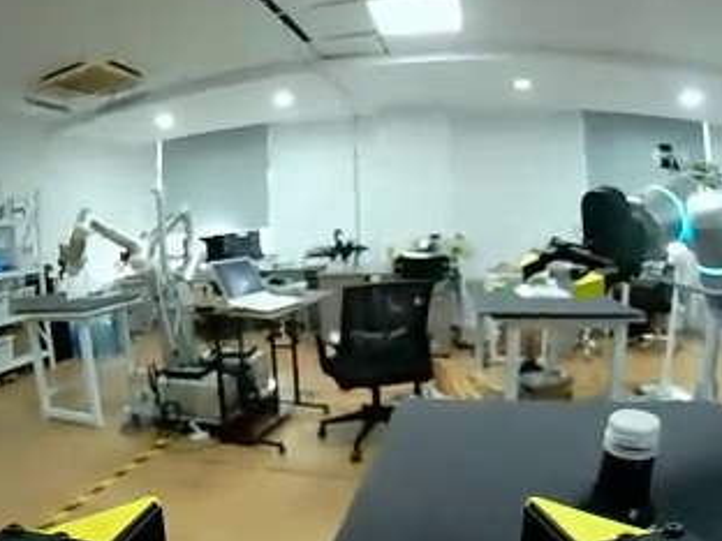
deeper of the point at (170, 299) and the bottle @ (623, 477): The point at (170, 299)
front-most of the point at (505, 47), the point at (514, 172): The point at (505, 47)
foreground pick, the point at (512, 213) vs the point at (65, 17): The point at (65, 17)
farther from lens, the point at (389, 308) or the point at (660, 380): The point at (660, 380)
